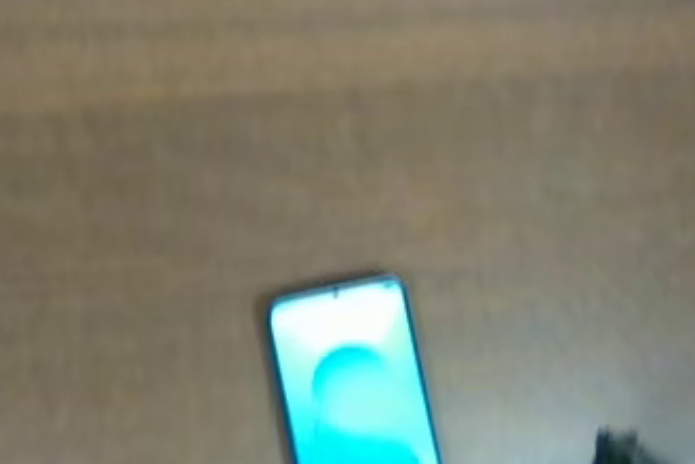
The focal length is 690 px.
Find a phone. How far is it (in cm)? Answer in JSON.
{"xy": [344, 336], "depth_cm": 35.8}
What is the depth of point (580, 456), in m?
0.38
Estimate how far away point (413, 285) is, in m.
0.38
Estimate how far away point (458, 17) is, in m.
0.40
